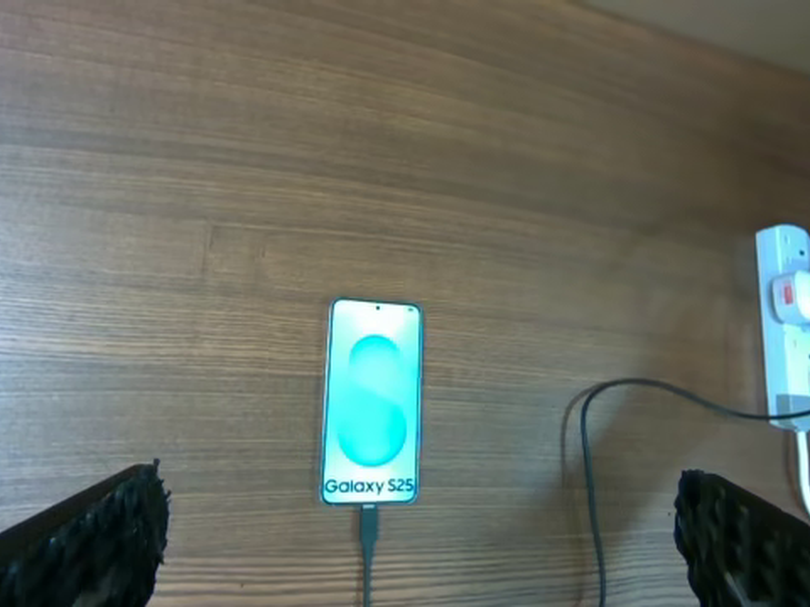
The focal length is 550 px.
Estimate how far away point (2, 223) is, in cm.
34.6
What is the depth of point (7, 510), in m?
0.320
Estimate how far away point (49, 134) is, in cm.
36.4
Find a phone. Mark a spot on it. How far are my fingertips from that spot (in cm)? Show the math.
Where the fingertips would meet: pixel (425, 498), depth ≈ 9.5 cm
Phone: pixel (372, 415), depth ≈ 39.7 cm
Ahead = object depth − fingertip depth = 39.7 − 9.5 = 30.2 cm
Right of the fingertips ≈ -4.2 cm
Down from the fingertips ≈ 4.7 cm
Straight-line distance = √(ahead² + right² + down²) = √(30.2² + (-4.2)² + 4.7²) = 30.9 cm
